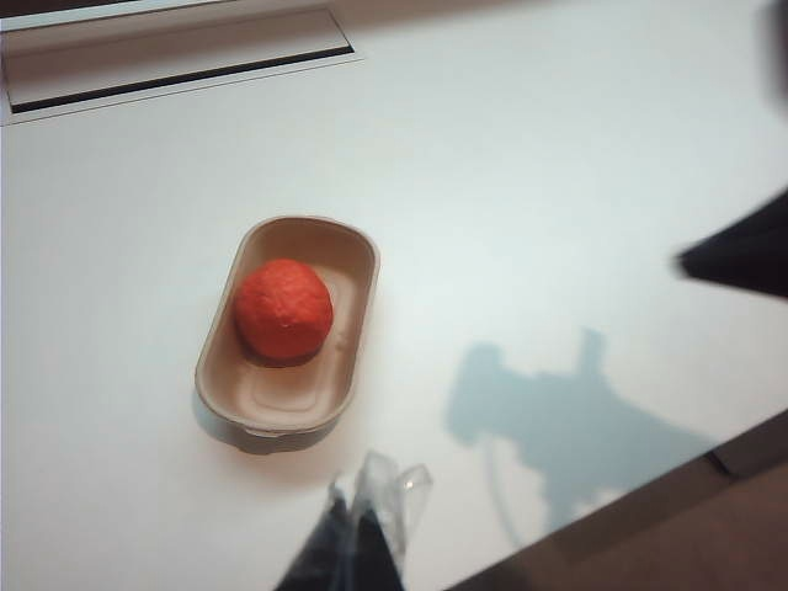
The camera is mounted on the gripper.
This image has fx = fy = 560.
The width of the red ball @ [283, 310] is 7 cm.
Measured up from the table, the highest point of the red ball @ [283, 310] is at 7 cm.
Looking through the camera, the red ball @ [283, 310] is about 40 cm away.
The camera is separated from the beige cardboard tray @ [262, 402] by 44 cm.
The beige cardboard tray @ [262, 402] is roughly 11 cm across.
